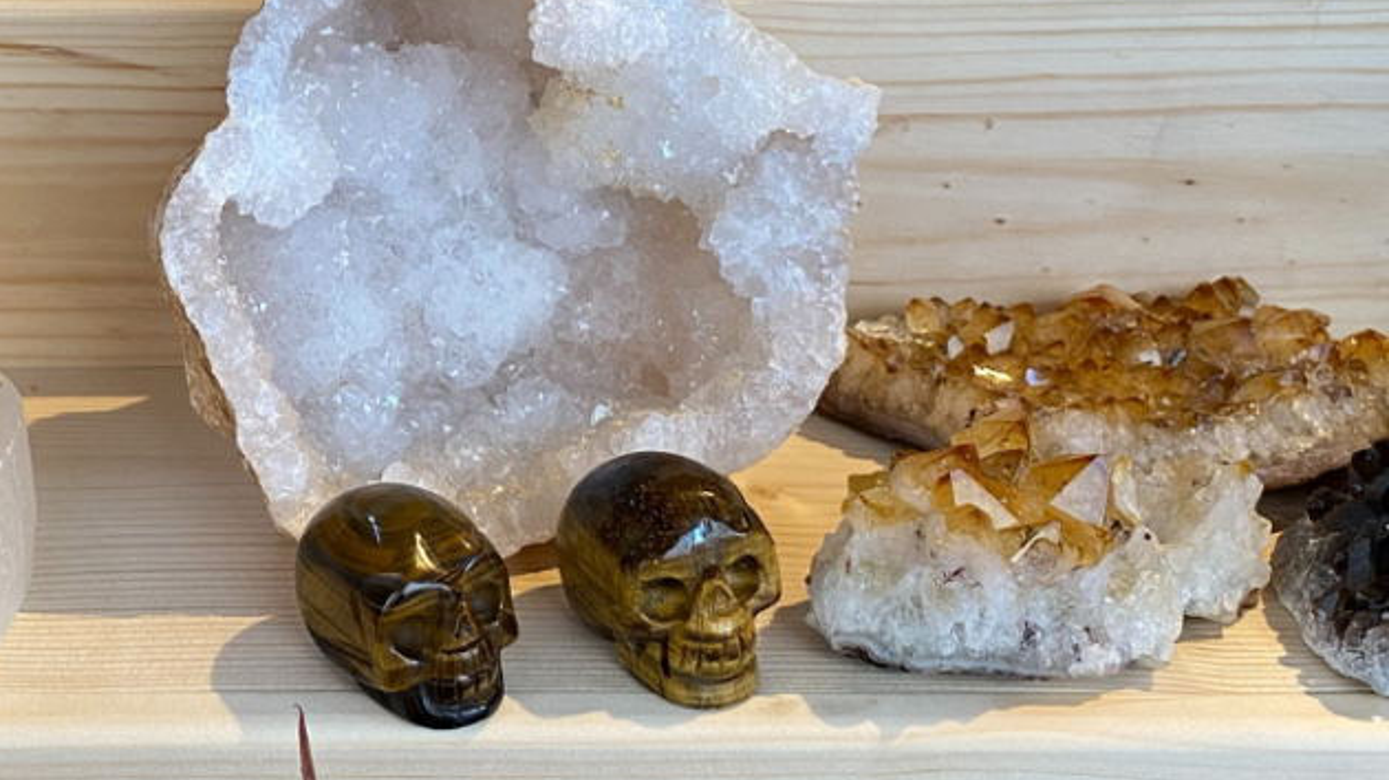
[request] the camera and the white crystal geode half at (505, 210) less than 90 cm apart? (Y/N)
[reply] Y
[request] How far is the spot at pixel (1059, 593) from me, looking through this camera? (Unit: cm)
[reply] 65.5 cm from the camera.
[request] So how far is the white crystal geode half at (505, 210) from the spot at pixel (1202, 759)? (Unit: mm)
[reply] Estimated: 174 mm.
